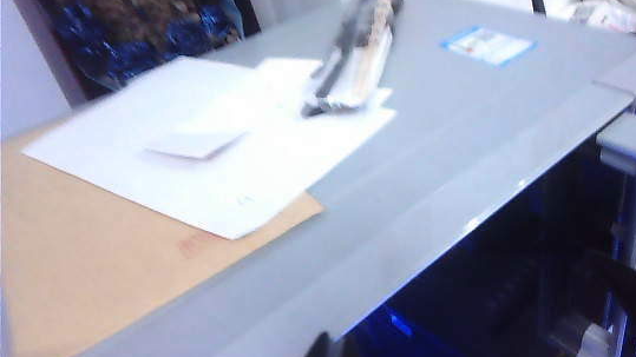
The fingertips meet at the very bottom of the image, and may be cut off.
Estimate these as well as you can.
Operator: Is the gap between the fingertips and the plastic-wrapped packet at <345, 83> smaller than 400 mm?
Robot: yep
Operator: Is the gap between the fingertips and the brown envelope at <92, 259> smaller than 300 mm?
Robot: yep
